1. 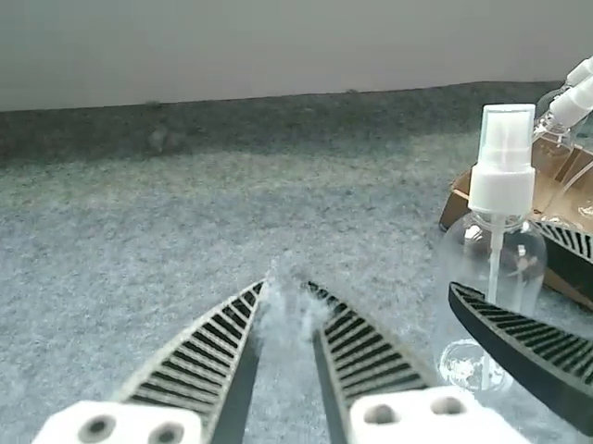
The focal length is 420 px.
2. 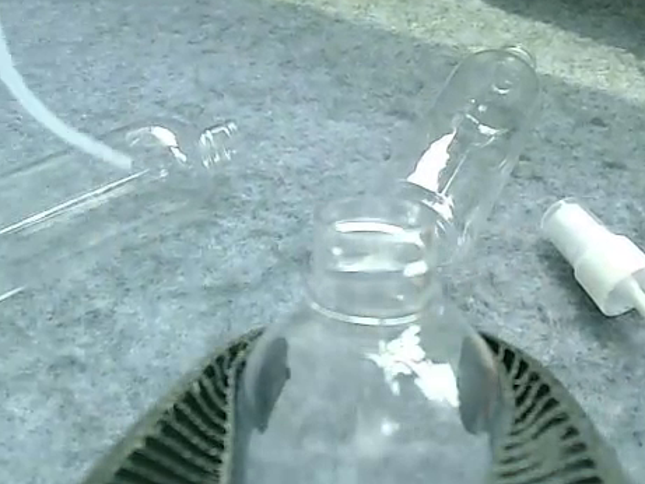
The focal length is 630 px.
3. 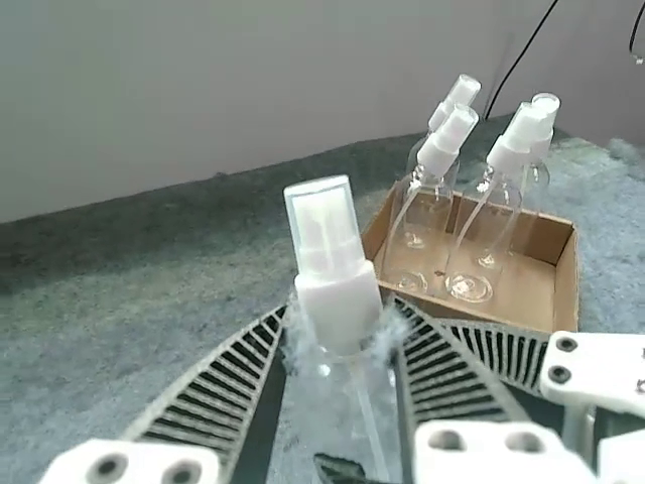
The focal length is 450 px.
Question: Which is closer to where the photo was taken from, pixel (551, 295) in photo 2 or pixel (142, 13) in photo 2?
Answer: Pixel (551, 295) in photo 2.

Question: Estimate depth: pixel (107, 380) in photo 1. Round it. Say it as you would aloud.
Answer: Twenty-six centimetres.

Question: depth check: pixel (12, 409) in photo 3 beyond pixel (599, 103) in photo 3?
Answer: Nope.

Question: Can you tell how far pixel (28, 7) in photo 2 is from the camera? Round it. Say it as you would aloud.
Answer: Thirty-eight centimetres.

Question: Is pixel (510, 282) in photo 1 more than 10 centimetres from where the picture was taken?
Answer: Yep.

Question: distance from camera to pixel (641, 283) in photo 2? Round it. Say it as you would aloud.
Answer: Twenty centimetres.

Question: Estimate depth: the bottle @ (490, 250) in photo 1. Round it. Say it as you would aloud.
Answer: Seventeen centimetres.

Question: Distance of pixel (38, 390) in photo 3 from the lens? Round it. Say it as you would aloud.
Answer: Twenty-seven centimetres.

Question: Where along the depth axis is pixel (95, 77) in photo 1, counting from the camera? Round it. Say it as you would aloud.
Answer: Forty-five centimetres.

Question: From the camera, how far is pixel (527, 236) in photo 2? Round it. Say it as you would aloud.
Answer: Twenty-three centimetres.

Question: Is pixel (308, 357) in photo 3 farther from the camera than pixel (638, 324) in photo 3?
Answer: Nope.

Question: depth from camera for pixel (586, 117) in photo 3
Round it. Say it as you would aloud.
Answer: Eighty centimetres.

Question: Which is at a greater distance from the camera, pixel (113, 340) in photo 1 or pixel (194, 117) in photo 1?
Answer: Pixel (194, 117) in photo 1.

